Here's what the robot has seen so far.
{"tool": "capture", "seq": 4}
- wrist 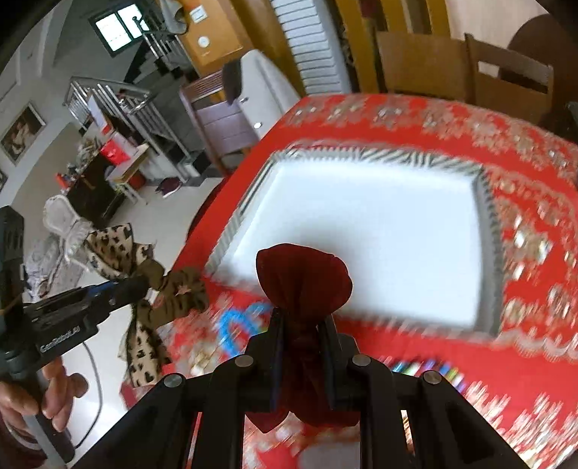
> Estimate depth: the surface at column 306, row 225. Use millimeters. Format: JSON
{"estimate_mm": 296}
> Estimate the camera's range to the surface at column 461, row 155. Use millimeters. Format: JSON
{"estimate_mm": 285}
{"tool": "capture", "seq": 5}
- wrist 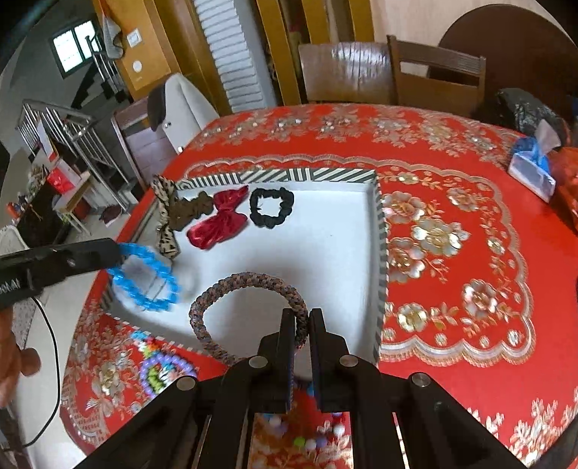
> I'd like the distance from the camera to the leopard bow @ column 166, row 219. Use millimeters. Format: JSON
{"estimate_mm": 310}
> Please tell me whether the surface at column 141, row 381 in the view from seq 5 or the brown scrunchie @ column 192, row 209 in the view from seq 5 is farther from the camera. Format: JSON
{"estimate": "brown scrunchie @ column 192, row 209 in the view from seq 5"}
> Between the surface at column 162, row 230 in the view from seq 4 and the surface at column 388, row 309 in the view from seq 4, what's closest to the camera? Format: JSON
{"estimate": "surface at column 388, row 309 in the view from seq 4"}
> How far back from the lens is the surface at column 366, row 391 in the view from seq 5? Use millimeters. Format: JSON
{"estimate_mm": 57}
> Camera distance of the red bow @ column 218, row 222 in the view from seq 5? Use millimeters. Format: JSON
{"estimate_mm": 274}
